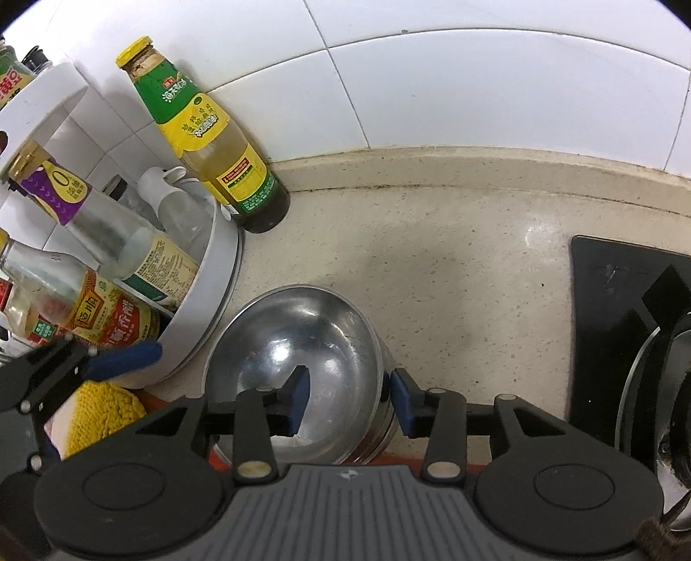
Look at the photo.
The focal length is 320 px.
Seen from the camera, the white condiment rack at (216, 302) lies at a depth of 0.325 m.
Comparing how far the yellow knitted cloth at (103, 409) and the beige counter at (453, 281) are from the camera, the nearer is the beige counter.
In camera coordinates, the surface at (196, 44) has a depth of 0.219 m.
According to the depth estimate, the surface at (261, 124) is 0.319 m from the camera.
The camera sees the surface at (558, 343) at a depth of 0.213 m.
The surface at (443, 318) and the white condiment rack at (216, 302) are 0.230 m apart.
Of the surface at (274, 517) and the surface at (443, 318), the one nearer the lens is the surface at (274, 517).
